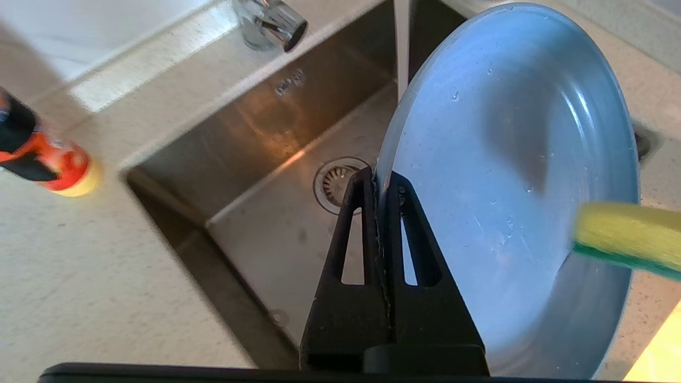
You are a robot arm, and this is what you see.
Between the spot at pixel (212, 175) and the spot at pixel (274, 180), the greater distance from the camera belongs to the spot at pixel (274, 180).
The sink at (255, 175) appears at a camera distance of 0.609 metres.
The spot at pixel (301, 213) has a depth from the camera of 0.612 metres.
